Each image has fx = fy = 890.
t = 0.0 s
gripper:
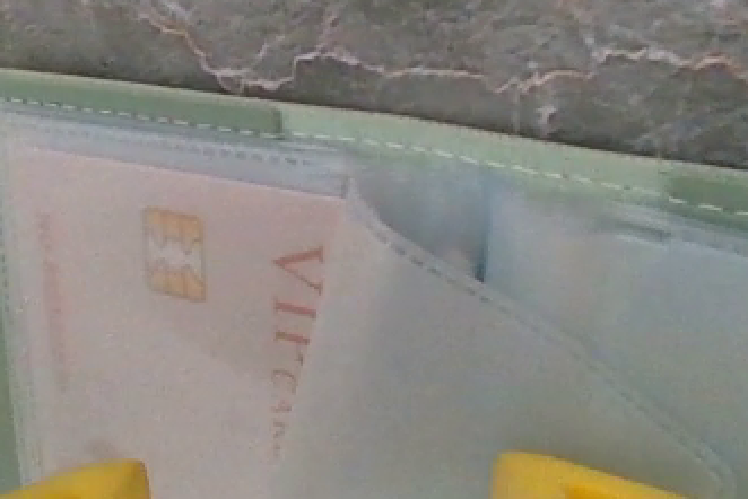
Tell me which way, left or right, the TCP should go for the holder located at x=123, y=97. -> left
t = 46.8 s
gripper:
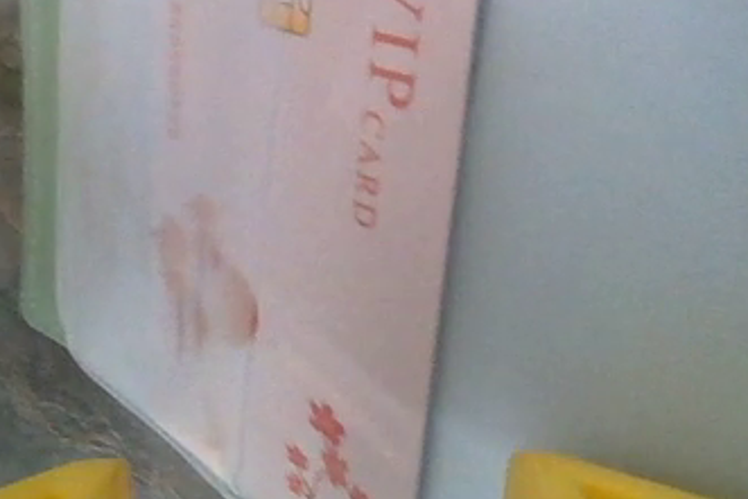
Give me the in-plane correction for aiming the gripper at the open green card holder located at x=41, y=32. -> left by 0.053 metres; up by 0.020 metres
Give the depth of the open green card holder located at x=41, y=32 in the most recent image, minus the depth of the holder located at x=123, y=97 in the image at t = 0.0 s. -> 0.053 metres
